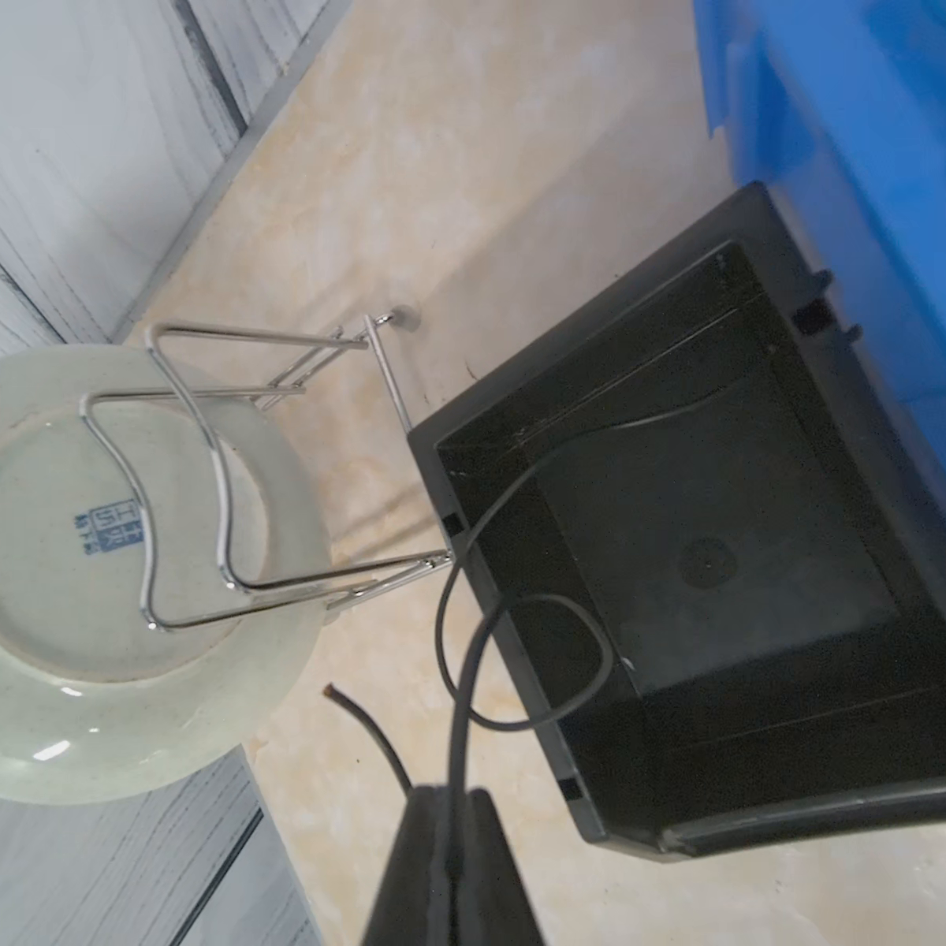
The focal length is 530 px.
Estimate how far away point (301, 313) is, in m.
0.292
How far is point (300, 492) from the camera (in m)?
0.246
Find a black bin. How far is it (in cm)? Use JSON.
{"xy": [828, 694], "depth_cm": 19.4}
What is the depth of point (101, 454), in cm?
19.2
